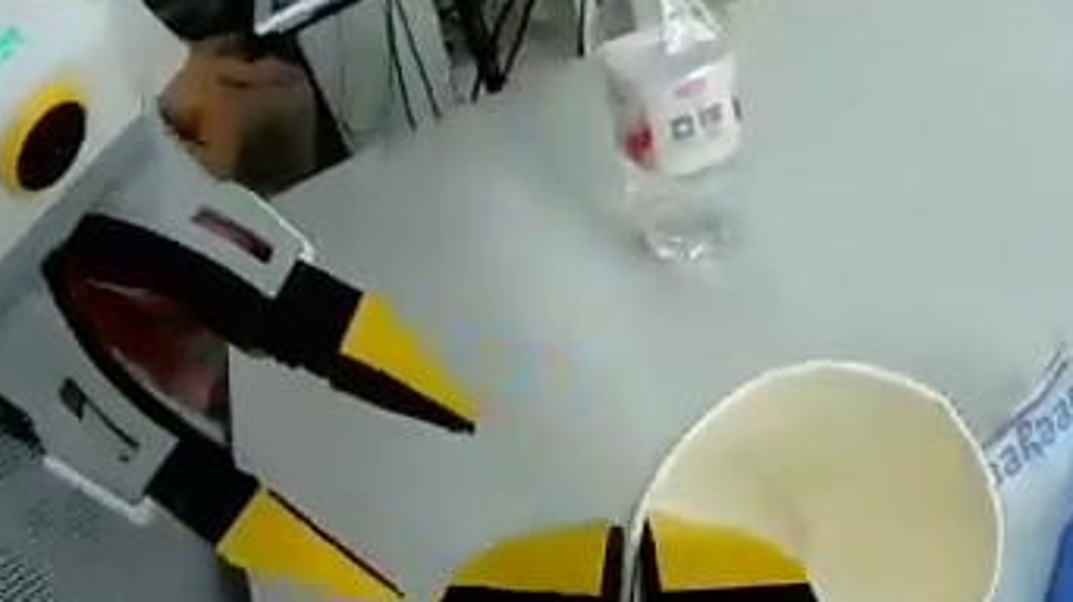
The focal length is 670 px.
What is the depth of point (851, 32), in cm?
48.7
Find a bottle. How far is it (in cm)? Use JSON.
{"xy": [660, 51], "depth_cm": 25.3}
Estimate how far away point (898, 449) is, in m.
0.111
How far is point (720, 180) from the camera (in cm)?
29.5
